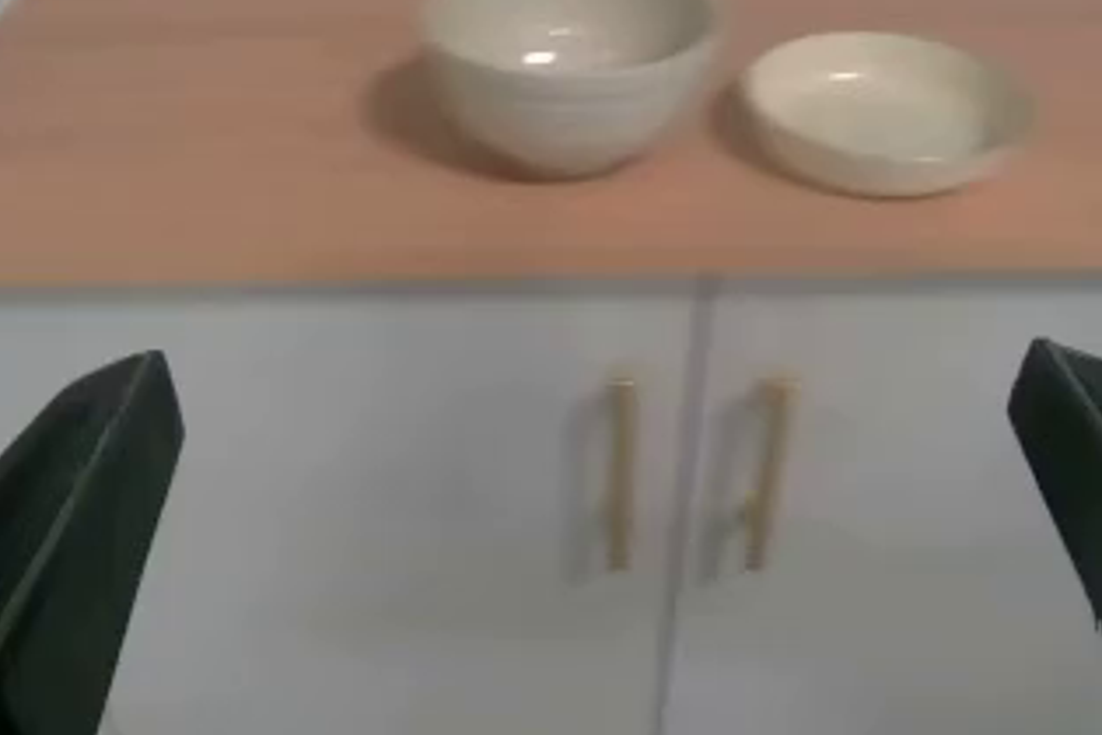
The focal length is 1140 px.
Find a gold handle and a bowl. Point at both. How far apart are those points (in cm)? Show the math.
Gold handle: at (774, 390), depth ≈ 55.8 cm
Bowl: at (571, 36), depth ≈ 57.3 cm
Offset across the image ≈ 20.4 cm
Depth offset = 57.3 - 55.8 = 1.5 cm
Straight-line distance = sqrt(offset across the image^2 + depth offset^2) = sqrt(20.4^2 + 1.5^2) = 20.5 cm
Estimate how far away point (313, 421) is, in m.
0.571
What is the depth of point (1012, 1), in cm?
70.3
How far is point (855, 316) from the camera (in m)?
0.537
